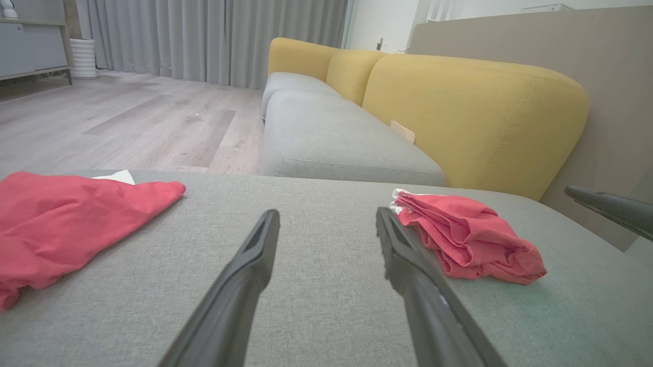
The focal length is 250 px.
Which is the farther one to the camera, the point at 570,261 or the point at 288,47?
the point at 288,47

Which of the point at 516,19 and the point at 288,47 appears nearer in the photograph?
the point at 516,19

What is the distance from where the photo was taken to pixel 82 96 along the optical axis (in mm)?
1912

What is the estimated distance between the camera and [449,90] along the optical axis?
0.88m

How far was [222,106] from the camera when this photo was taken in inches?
93.84

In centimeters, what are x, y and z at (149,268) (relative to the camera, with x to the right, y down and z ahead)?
(-17.2, 7.2, 23.6)

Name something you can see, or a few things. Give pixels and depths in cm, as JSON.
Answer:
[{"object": "folded red garment", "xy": [467, 237], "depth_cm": 27.9}]

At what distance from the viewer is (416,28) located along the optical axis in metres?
1.67

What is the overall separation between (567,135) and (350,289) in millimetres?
850

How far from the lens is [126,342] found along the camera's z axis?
180mm

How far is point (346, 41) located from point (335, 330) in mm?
3619

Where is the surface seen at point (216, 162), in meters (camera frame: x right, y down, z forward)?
(-0.582, -0.167, 1.305)

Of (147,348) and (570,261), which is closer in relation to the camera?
(147,348)

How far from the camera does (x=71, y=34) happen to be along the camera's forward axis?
2.29m

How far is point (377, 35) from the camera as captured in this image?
2276 mm

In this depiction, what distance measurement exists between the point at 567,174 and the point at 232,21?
372.1 centimetres

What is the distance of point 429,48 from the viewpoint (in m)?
1.52

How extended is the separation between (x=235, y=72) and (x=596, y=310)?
12.941 feet
